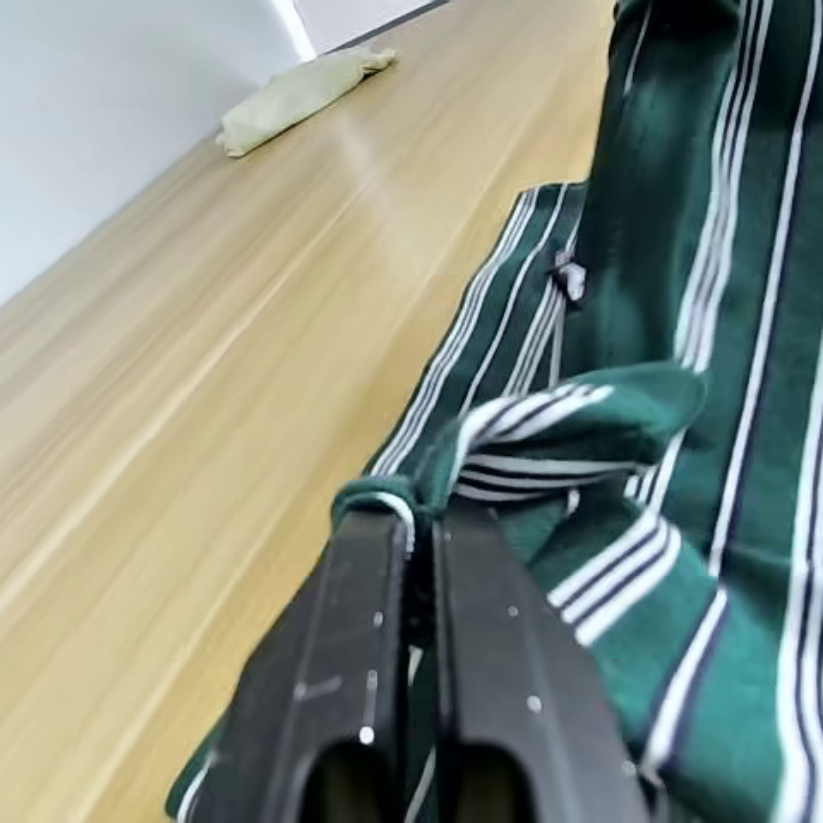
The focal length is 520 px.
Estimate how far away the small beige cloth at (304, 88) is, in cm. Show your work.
True size ≈ 20.7 cm
Edge pixels: (216, 141), (371, 49)
Size in pixels = sqrt((371 - 216)^2 + (141 - 49)^2) = 180 px
Depth = focal length * true size / size in pixels = 520 * 20.7 / 180 = 59.8 cm
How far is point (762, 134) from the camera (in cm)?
14.9
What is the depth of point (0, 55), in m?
0.549
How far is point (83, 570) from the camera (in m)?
0.236
